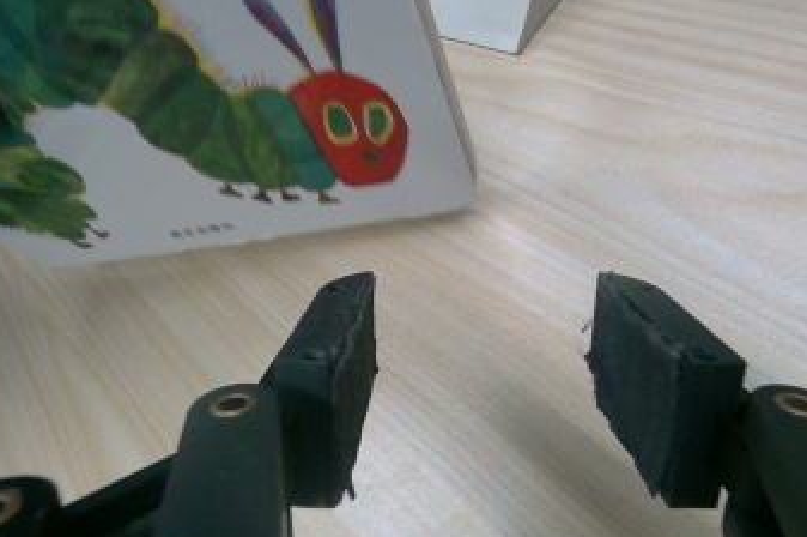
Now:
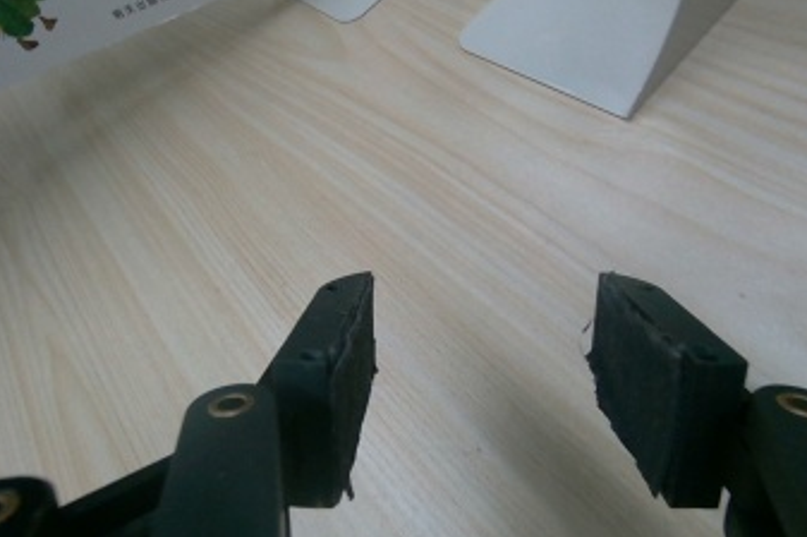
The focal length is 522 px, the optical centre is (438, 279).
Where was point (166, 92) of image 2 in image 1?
hidden
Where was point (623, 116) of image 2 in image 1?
[513, 51]
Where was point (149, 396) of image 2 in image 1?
[133, 348]
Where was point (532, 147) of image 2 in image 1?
hidden
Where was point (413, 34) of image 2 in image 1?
hidden
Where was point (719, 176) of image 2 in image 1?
[593, 86]
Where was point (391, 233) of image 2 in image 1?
hidden
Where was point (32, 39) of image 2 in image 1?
moved
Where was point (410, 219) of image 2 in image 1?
hidden
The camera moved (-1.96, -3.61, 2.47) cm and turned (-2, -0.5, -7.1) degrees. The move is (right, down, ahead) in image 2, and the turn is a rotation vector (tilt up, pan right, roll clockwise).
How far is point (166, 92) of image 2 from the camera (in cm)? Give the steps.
Match in image 1: hidden, so can't triangulate
Depth ≈ 25.8 cm
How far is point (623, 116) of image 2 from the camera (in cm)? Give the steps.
Match in image 1: (513, 51)
Lens distortion: small
Without the rotation = (513, 51) rotated by (2, 0.5, 7.1) degrees = (548, 40)
Parallax in y = 40 - 116 = -76 px
Pixels from centre = 40 - 279 = -239 px
Depth = (focal length * move down - pixels from centre * move ahead) / parallax = (522 * (-3.61) - (-239) * 2.47) / (-76) = (-1884.42 - (-590.33)) / (-76) = -1294.09 / (-76) = 17.0 cm
